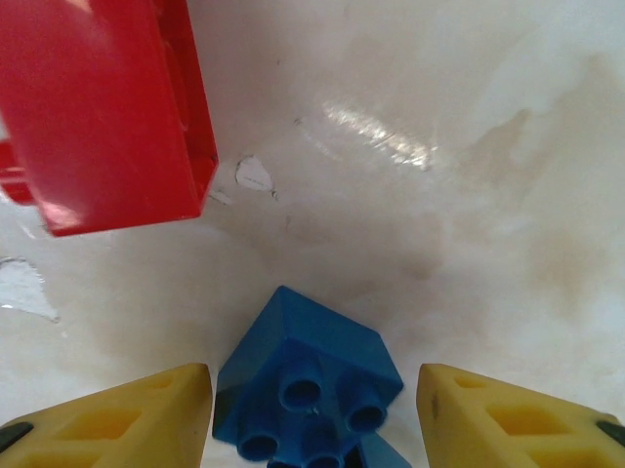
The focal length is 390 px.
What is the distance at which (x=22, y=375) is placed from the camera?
3.58 inches

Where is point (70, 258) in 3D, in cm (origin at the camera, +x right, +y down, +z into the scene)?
(-5.2, 0.4, 8.1)

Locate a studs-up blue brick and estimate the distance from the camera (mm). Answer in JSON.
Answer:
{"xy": [308, 385], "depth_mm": 80}

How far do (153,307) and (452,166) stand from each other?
0.248 ft

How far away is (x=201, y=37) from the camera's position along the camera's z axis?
6.9 cm

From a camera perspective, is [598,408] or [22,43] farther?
[598,408]

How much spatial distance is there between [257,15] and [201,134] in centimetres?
2.4

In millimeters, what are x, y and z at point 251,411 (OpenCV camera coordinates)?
(-13, 37, 81)

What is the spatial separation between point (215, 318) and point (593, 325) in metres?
0.108

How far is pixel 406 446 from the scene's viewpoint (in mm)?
121

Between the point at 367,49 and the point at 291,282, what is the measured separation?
5.3 cm

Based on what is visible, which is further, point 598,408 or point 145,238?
point 598,408

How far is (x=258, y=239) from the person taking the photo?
0.086 metres

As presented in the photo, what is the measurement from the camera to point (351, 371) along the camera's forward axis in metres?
0.083

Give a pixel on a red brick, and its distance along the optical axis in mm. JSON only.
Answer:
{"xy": [98, 107], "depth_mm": 43}

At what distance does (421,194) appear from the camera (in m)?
0.087

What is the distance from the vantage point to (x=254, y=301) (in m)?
0.092

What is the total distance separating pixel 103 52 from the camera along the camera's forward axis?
0.041 meters
